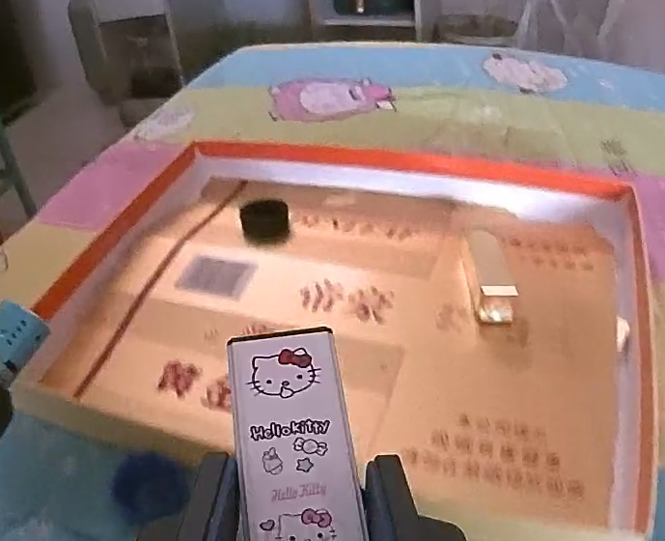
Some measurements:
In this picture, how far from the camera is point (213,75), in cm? Its depth is about 62.9 cm.
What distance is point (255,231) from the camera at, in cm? 35.8 cm, roughly.
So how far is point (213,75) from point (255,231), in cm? That's roughly 34.3 cm.
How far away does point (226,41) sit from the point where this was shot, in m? Point (226,41) sits about 2.060 m away.
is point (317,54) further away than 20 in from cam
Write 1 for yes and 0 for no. 1
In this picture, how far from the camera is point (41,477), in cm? Close to 24.0 cm.
